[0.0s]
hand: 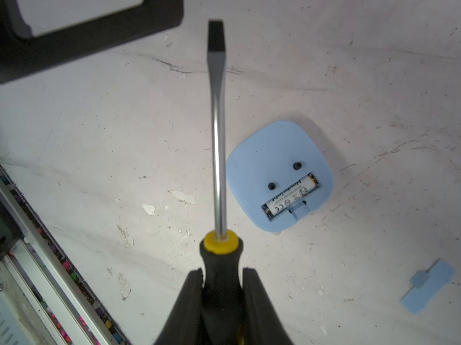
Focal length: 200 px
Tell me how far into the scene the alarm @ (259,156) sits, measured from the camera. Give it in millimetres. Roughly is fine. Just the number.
194
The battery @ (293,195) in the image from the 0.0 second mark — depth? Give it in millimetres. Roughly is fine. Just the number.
190
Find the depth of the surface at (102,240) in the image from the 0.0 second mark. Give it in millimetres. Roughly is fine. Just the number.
251
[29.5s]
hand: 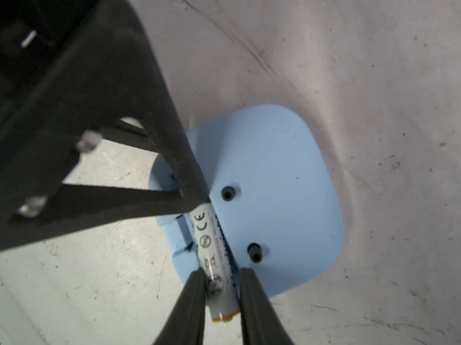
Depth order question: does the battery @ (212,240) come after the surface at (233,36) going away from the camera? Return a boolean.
false
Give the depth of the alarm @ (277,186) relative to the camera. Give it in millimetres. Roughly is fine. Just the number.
98
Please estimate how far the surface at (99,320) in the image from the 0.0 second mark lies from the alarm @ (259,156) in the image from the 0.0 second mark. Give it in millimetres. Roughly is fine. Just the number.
291
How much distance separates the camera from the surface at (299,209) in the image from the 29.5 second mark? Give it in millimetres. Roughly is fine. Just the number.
98
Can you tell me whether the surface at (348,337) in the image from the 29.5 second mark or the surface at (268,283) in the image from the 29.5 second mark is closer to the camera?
surface at (268,283) in the image from the 29.5 second mark
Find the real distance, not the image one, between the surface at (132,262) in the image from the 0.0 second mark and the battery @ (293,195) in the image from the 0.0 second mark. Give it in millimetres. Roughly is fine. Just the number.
210
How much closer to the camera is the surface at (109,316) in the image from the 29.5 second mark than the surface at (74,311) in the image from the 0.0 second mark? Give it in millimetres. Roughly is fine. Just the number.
117
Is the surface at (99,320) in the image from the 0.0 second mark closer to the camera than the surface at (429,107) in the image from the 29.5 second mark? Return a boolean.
false
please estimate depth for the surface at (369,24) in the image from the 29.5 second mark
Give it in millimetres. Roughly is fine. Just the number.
135
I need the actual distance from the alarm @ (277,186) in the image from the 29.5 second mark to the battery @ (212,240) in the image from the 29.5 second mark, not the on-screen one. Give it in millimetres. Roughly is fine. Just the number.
40
